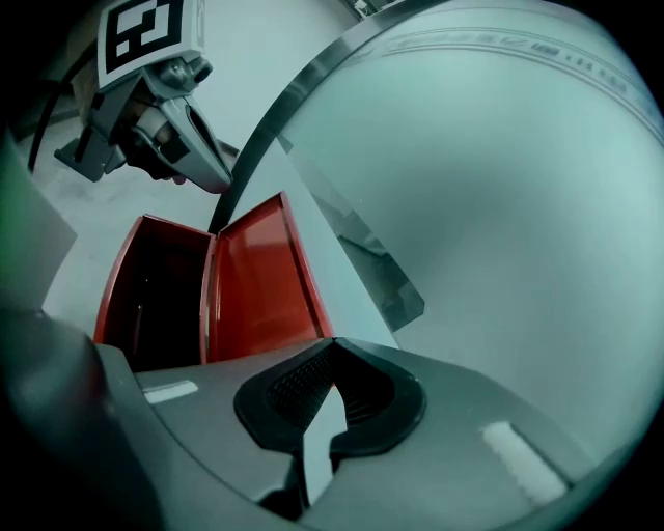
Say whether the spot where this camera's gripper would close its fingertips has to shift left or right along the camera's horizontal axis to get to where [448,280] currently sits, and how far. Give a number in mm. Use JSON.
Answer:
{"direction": "right", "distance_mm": 94}

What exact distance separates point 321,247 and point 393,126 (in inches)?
7.63

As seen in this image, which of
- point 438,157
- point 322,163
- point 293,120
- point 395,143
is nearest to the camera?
point 438,157

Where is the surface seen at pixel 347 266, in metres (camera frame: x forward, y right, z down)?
(0.169, 0.017, 0.005)

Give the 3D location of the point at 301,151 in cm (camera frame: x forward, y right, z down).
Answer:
(34.0, -7.7, -27.7)

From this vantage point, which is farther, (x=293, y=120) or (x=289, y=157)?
(x=293, y=120)

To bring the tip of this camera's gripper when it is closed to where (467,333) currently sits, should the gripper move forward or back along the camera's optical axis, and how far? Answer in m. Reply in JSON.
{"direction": "back", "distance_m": 0.023}

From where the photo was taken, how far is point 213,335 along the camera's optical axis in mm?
219

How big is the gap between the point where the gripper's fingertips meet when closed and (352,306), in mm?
54

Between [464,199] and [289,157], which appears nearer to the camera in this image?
[464,199]

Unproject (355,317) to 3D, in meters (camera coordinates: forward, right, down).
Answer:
(0.147, 0.023, 0.055)

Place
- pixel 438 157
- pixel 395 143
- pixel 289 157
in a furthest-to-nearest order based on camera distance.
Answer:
pixel 289 157
pixel 395 143
pixel 438 157

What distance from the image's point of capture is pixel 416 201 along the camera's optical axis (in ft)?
0.419

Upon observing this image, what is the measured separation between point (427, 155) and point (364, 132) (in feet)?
0.412

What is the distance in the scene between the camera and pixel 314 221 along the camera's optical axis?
0.227 m

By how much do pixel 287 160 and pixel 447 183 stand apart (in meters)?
0.425

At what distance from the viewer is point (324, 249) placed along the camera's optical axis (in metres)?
0.199

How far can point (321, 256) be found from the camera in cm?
20.0

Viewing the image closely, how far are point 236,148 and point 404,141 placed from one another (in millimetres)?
3212

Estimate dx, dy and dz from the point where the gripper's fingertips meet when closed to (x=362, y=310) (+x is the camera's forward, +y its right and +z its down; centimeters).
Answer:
(3.8, 3.6, -0.6)

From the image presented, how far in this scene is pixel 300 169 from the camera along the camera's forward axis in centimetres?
31.3

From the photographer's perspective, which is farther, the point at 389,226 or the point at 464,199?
the point at 389,226

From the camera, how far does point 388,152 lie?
0.523 ft

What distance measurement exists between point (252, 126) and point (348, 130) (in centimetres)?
297.1

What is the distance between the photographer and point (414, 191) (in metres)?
0.130

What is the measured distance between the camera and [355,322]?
0.145m

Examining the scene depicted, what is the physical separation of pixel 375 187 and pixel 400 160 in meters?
0.043
